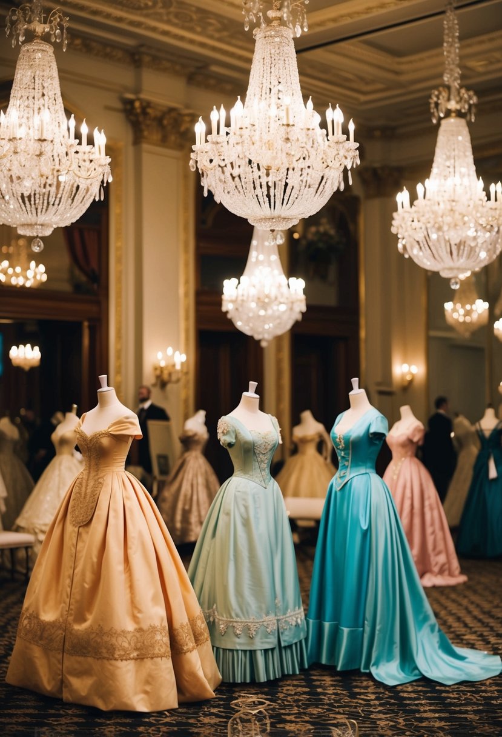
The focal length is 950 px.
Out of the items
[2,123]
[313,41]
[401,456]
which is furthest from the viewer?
[313,41]

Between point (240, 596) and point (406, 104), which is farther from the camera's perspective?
point (406, 104)

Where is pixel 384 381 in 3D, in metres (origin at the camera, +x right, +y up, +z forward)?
(1.78, -0.17, 12.56)

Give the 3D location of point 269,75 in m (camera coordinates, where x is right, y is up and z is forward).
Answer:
(0.11, 1.74, 5.63)

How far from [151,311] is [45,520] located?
290 cm

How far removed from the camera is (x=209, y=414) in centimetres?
1126

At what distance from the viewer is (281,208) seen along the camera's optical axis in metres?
5.69

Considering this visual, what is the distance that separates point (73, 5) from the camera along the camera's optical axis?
29.6 feet

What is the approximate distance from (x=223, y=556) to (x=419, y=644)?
1.27 m

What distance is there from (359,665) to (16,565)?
4.09m

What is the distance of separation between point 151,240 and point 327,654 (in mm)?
5854

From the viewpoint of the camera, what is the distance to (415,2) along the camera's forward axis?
9.30 metres

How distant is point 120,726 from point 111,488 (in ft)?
3.72

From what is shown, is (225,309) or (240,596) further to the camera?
(225,309)

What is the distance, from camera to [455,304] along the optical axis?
12.1 m

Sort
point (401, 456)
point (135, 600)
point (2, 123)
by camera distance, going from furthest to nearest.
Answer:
point (401, 456) → point (2, 123) → point (135, 600)

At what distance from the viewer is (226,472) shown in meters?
11.3

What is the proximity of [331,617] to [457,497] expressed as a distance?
6170 mm

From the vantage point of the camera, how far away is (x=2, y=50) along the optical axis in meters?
8.98

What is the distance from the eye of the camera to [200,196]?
10.9 metres

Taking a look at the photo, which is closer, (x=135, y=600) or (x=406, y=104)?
(x=135, y=600)

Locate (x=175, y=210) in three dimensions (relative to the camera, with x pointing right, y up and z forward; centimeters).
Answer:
(-84, 176, 1050)

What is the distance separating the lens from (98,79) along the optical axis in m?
9.89
